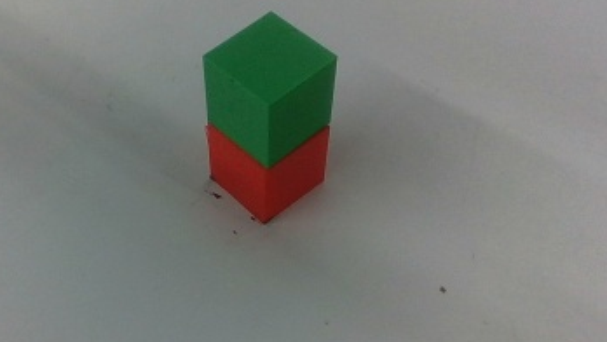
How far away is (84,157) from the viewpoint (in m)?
0.492

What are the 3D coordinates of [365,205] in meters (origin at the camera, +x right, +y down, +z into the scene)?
(0.037, 0.021, 0.480)

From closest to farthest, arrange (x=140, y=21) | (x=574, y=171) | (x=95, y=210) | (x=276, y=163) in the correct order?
(x=276, y=163) < (x=95, y=210) < (x=574, y=171) < (x=140, y=21)

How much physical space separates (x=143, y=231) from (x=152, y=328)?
6.5cm

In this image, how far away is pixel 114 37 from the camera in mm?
553

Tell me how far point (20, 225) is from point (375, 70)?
25.5 cm

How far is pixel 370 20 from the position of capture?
0.575 meters

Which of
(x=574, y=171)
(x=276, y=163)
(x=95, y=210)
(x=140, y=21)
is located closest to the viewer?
(x=276, y=163)

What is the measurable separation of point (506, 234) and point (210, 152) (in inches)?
7.02

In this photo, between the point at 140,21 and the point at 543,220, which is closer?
the point at 543,220

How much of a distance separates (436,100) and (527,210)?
9.5cm

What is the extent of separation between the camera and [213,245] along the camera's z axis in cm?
45.8

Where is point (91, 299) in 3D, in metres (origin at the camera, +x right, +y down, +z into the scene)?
(-0.119, 0.072, 0.432)

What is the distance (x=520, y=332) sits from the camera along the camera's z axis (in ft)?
1.432

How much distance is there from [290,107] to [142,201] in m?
0.124

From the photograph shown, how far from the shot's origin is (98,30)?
557 millimetres

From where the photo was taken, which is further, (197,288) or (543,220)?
(543,220)

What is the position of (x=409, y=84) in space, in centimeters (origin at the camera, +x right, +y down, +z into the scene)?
(6.9, -5.7, 54.0)

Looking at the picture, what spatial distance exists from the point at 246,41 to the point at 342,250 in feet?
0.439

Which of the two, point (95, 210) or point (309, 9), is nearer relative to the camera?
point (95, 210)

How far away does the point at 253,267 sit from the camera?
45.0cm

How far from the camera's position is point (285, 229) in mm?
467

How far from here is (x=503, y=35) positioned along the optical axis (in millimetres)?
572
